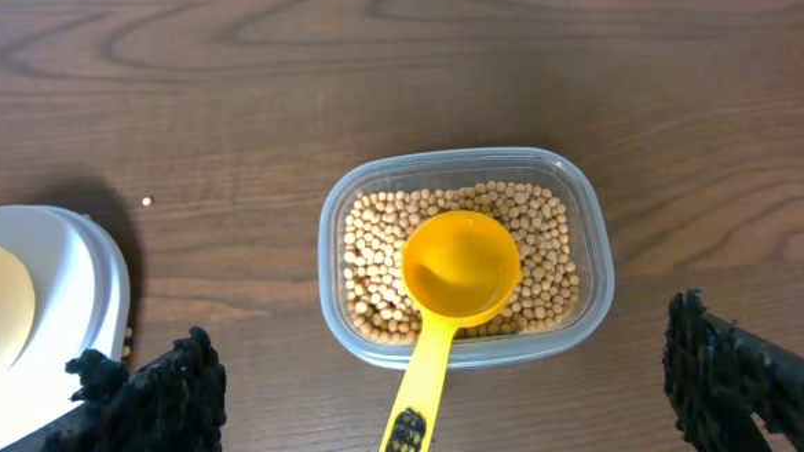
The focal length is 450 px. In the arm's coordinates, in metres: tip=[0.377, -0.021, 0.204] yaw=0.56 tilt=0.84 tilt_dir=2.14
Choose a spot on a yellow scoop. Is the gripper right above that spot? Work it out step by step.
Yellow scoop: pixel (463, 274)
Spot straight below the gripper: (428, 382)
Gap right in the image ≈ 0.019 m
Gap up in the image ≈ 0.057 m
Image right, in the arm's axes = (cos(yaw), sin(yaw)) = (cos(0.56), sin(0.56)) = (0.847, 0.531)
Image up, in the arm's axes = (-sin(yaw), cos(yaw)) = (-0.531, 0.847)
Move = gap right * image right + gap up * image up = 0.019 * (0.847, 0.531) + 0.057 * (-0.531, 0.847) = (-0.014, 0.058) m
New position = tip + move = (0.377, -0.021) + (-0.014, 0.058) = (0.363, 0.037) m
Distance to move = sqrt((-0.014)^2 + 0.058^2) = 0.060 m
Lined up (within 0.02 m)? 0.060 >= 0.02, so no
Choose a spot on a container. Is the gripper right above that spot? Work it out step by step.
Container: pixel (445, 170)
Spot straight below the gripper: (428, 382)
Gap right in the image ≈ 0.009 m
Gap up in the image ≈ 0.120 m
Image right, in the arm's axes = (cos(yaw), sin(yaw)) = (cos(0.56), sin(0.56)) = (0.847, 0.531)
Image up, in the arm's axes = (-sin(yaw), cos(yaw)) = (-0.531, 0.847)
Move = gap right * image right + gap up * image up = 0.009 * (0.847, 0.531) + 0.120 * (-0.531, 0.847) = (-0.056, 0.106) m
New position = tip + move = (0.377, -0.021) + (-0.056, 0.106) = (0.321, 0.085) m
Distance to move = sqrt((-0.056)^2 + 0.106^2) = 0.120 m
Lined up (within 0.02 m)? 0.120 >= 0.02, so no
